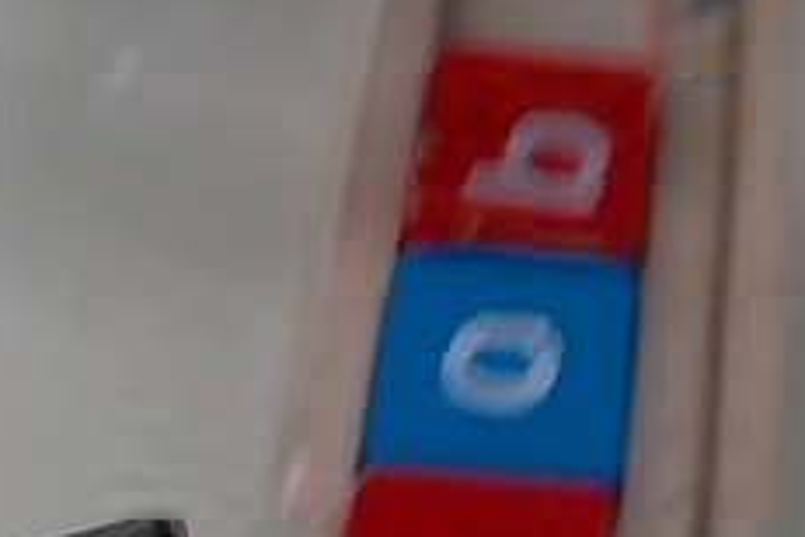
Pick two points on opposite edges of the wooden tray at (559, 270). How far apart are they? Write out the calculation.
Real size ≈ 6.1 cm
Opposite edges: (331, 253), (787, 287)
Size in the image = √((787 - 331)² + (287 - 253)²) = 457 px
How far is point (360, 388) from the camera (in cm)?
17.4
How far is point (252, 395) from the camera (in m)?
0.179
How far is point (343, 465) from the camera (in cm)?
16.8
